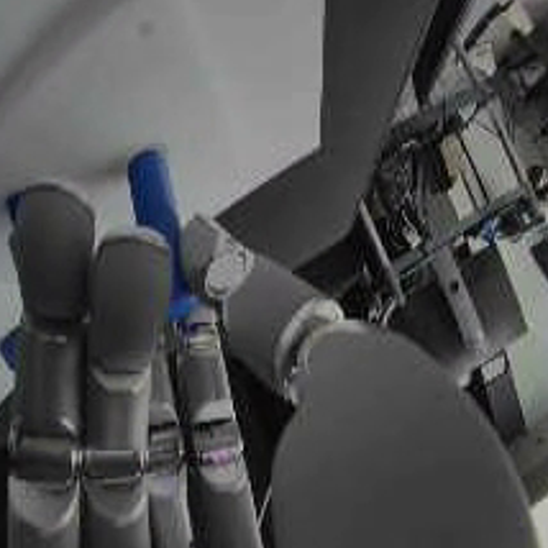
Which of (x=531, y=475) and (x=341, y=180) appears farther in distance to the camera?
(x=531, y=475)

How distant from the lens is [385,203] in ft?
4.18

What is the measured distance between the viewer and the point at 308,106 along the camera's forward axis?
17.8cm

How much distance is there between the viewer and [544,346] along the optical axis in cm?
291.7

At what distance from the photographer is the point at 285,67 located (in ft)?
0.46

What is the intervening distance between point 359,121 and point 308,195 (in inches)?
3.53

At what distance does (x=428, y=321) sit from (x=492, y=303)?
0.857 feet

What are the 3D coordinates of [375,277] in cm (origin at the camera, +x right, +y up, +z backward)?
(40.3, -0.4, -135.3)

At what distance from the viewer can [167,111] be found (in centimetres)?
11.8

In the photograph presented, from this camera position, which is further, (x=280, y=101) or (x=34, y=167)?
(x=280, y=101)

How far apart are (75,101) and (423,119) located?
121.4 cm

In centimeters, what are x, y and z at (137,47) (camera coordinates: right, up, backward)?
(-3.7, 5.2, -8.7)

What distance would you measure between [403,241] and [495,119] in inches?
36.03

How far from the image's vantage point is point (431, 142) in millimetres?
1182

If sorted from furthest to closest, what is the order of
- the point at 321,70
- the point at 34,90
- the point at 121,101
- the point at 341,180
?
1. the point at 341,180
2. the point at 321,70
3. the point at 121,101
4. the point at 34,90

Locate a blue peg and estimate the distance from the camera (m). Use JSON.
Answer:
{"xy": [152, 190], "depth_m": 0.119}

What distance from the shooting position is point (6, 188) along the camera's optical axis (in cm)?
9.1

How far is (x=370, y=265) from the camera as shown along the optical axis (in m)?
1.36
